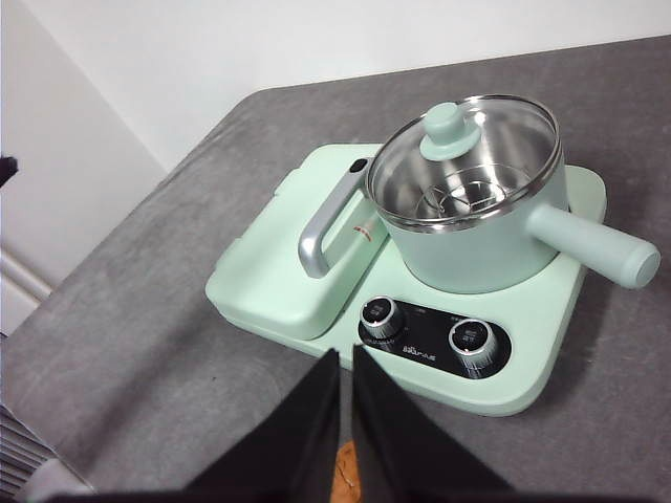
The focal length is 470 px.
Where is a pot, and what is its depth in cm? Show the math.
Position in the image: (464, 188)
Edges: (474, 97), (480, 292)
Span in pixels = sqrt((480 - 474)^2 + (292 - 97)^2) = 195 px
Real span: about 16.9 cm
Depth = focal length * real span / span in pixels = 470 * 16.9 / 195 = 40.7 cm
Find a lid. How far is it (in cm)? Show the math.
Position in the image: (478, 154)
Edges: (371, 198), (557, 125)
Span in pixels = sqrt((557 - 371)^2 + (198 - 125)^2) = 200 px
Real span: about 15.2 cm
Depth = focal length * real span / span in pixels = 470 * 15.2 / 200 = 35.7 cm
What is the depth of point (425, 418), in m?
0.086
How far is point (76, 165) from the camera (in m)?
1.486
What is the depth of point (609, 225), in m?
0.455
